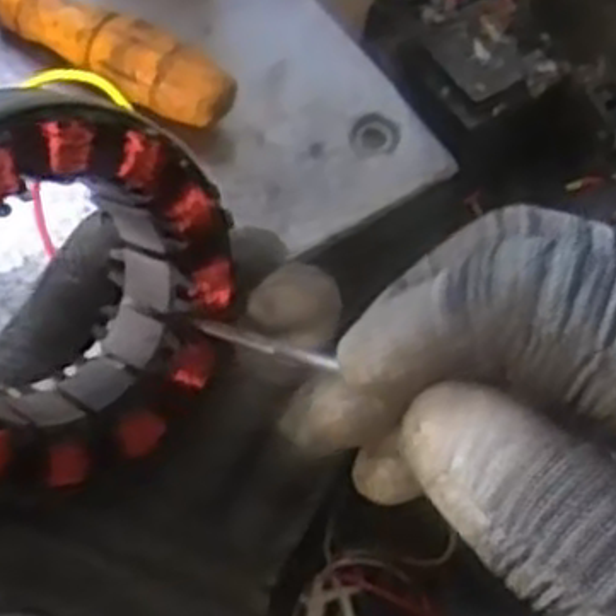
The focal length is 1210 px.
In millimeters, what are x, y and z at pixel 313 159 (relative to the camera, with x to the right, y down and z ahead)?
(2, -57, 464)

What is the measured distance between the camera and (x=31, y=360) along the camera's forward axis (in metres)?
0.301

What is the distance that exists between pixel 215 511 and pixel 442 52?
1.198 feet

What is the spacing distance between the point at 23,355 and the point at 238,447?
0.061 metres

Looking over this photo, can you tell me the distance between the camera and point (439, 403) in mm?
226

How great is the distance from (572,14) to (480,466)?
0.431 m

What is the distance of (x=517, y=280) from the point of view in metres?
0.217

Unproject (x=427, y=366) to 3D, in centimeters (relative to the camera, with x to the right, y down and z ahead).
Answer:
(2.2, 1.1, 22.7)

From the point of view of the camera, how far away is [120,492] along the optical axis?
10.97 inches

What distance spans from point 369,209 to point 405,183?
1.8cm

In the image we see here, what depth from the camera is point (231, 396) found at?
284 mm

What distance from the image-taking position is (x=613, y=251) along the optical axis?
23.6cm

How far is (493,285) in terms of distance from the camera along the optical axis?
21.8 centimetres

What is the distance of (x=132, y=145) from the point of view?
256 millimetres

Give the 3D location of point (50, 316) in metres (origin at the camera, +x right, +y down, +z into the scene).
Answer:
(-0.066, 0.002, 0.307)

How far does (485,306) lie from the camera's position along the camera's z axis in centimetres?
21.8

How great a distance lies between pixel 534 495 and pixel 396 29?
433 millimetres
